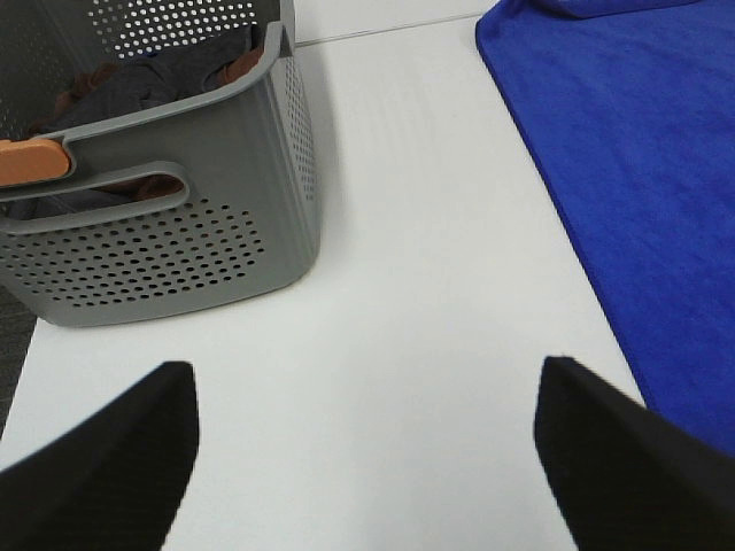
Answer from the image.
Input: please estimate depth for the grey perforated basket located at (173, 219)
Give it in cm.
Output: 36.5 cm
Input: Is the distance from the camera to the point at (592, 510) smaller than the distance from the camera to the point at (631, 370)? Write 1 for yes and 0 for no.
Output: 1
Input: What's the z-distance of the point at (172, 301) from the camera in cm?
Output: 42.9 cm
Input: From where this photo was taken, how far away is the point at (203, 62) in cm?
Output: 59.6 cm
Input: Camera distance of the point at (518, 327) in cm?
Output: 40.9 cm
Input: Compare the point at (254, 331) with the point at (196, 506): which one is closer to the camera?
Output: the point at (196, 506)
